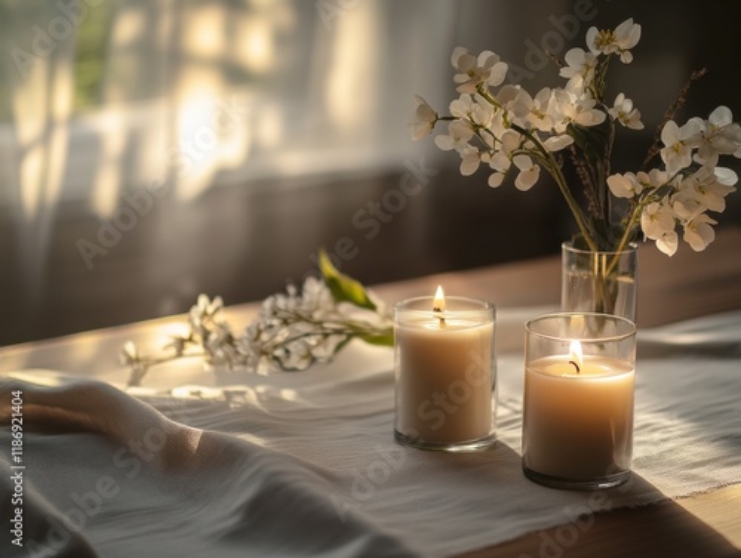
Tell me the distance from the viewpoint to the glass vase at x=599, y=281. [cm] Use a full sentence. From where the picture was taken, the glass vase at x=599, y=281 is about 119 cm away.
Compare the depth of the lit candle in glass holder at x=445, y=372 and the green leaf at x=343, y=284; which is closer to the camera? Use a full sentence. Weighing the lit candle in glass holder at x=445, y=372 against the green leaf at x=343, y=284 for camera distance, the nearer is the lit candle in glass holder.
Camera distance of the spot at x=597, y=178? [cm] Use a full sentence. The distance from the camera to the spot at x=597, y=178 is 118 cm.
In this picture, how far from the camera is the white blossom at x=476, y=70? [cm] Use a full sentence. The white blossom at x=476, y=70 sits 115 cm from the camera.
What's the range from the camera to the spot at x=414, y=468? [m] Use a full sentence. From the lens, the spot at x=414, y=468 is about 1.13 m away.
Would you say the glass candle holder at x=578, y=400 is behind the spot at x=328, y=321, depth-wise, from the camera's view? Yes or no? No.
